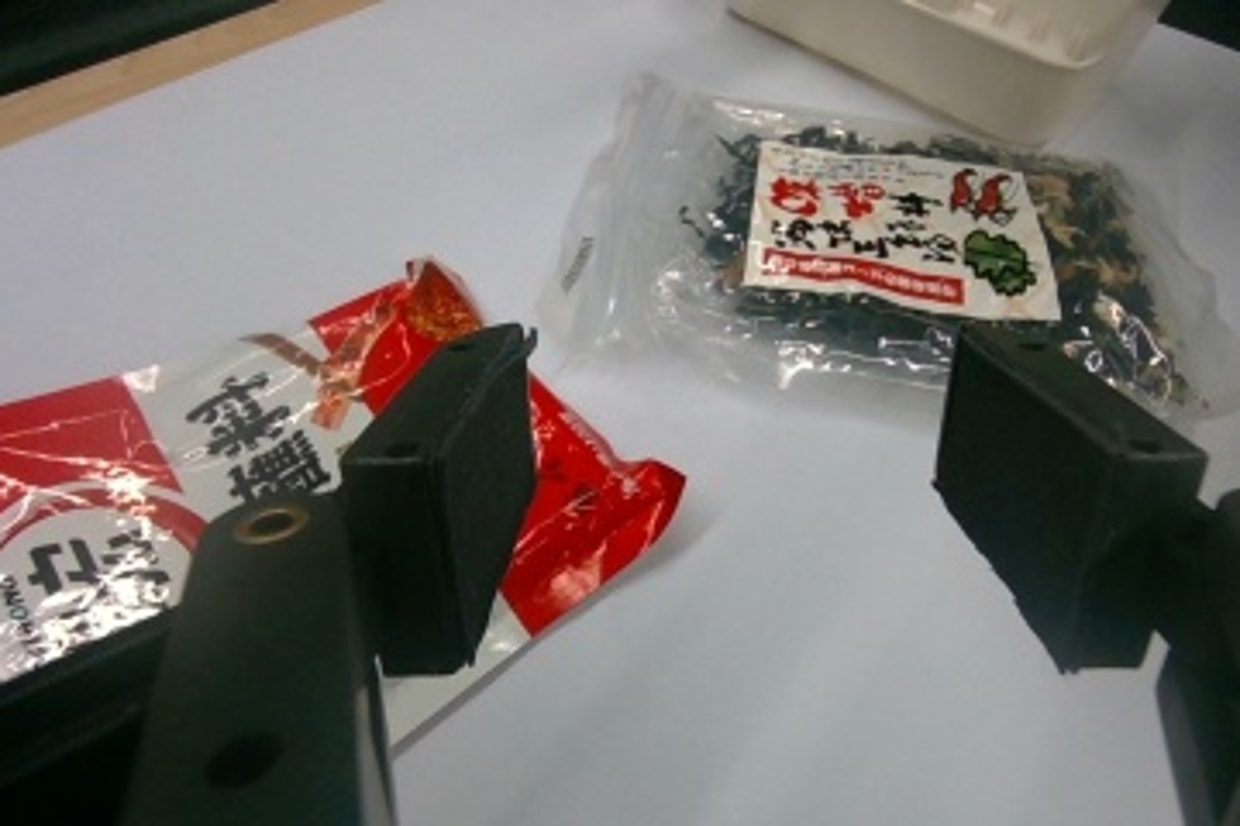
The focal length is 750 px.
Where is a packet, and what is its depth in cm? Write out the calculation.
Location: (797, 239)
Endpoints: (577, 206), (1227, 328)
Apparent size = sqrt((1227 - 577)^2 + (328 - 206)^2) = 661 px
Actual size: about 27.7 cm
Depth = focal length * actual size / apparent size = 750 * 27.7 / 661 = 31.4 cm
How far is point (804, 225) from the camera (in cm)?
30.5
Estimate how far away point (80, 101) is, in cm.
35.1
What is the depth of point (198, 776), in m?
0.05
